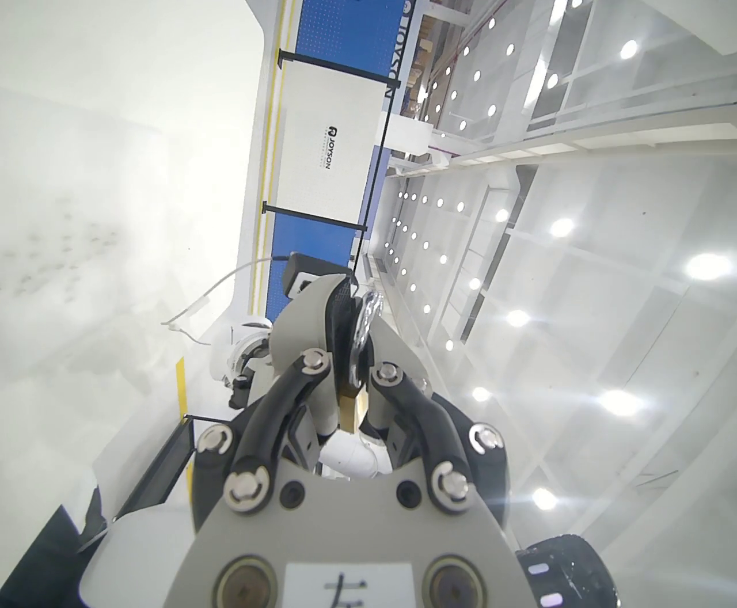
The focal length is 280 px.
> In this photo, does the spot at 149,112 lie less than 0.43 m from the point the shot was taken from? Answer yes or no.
yes
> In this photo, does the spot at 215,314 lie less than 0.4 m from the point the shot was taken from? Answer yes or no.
no
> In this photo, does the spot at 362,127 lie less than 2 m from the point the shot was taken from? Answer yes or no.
no
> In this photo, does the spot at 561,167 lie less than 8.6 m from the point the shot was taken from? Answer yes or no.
yes
